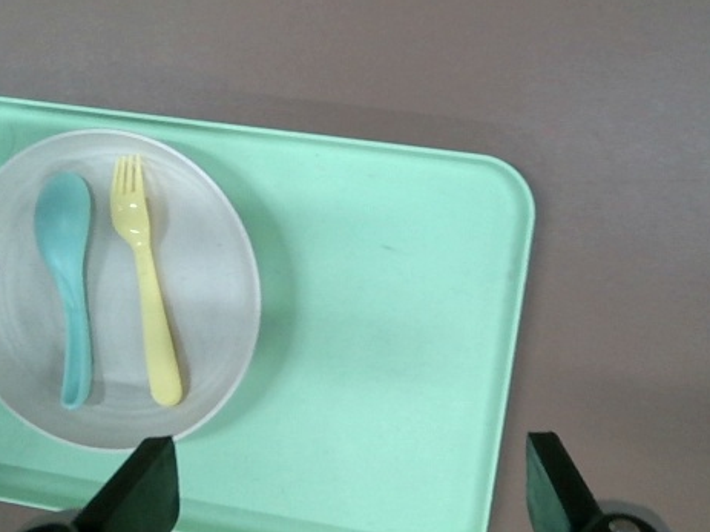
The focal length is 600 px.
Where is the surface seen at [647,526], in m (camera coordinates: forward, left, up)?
(0.104, -0.052, -0.046)

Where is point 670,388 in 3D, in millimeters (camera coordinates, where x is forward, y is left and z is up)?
(346, -189, -73)

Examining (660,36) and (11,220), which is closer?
(660,36)

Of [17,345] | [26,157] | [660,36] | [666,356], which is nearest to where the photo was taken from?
[660,36]

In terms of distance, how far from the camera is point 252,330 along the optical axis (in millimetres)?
372

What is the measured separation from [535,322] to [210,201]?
0.21 meters

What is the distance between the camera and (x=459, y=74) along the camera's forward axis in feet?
1.12

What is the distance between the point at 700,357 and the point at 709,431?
45 millimetres

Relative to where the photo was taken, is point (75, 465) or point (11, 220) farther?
point (75, 465)

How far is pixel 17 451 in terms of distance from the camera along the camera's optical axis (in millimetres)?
423

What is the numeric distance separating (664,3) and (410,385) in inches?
10.58

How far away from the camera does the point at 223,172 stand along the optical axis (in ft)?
1.22

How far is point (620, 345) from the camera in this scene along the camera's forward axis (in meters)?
0.35

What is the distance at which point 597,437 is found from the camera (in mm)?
358

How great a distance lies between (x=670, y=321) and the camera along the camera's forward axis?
1.118 ft

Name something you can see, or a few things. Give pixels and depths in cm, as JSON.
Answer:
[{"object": "tray", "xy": [388, 319], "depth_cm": 36.5}, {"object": "teal spoon", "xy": [66, 273], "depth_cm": 37.7}, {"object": "fork", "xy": [146, 290], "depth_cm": 37.8}]

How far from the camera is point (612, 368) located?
1.149ft

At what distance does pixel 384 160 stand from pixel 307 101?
0.06 m
